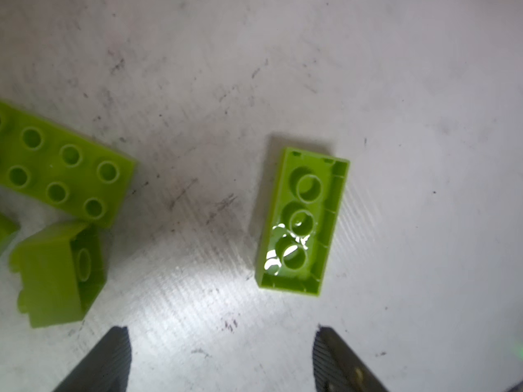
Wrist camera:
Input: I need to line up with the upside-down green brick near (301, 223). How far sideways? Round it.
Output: right by 0.04 m
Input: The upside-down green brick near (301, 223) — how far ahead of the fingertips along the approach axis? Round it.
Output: 0.05 m
